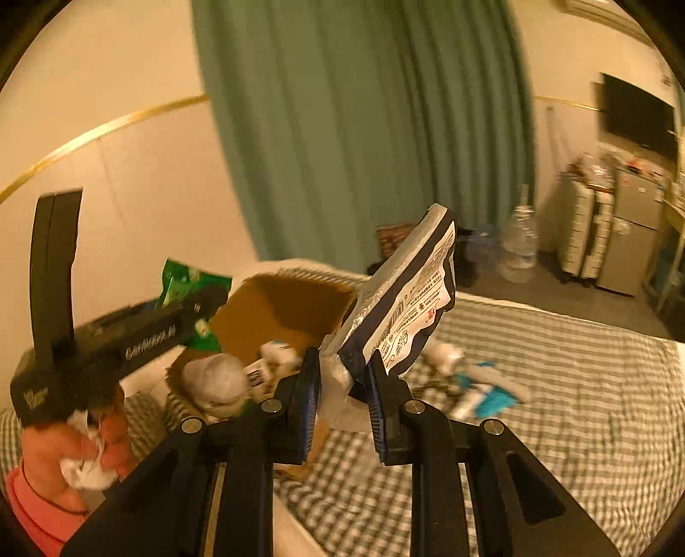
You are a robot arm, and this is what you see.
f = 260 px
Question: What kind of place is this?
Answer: an indoor room, likely a bedroom

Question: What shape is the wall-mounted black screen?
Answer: It is a flat rectangle.

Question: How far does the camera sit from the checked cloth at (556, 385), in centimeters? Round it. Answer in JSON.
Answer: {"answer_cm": 28}

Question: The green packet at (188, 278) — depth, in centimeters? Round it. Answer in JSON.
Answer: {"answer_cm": 17}

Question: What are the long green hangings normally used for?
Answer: covering a window or dividing a room

